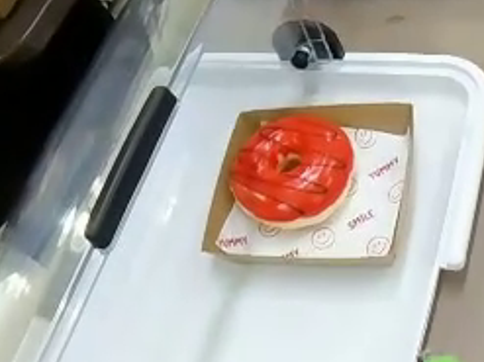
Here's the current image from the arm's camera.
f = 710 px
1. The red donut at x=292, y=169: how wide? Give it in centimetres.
Roughly 8.5 cm.
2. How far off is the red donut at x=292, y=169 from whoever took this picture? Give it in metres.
Roughly 0.519 m.
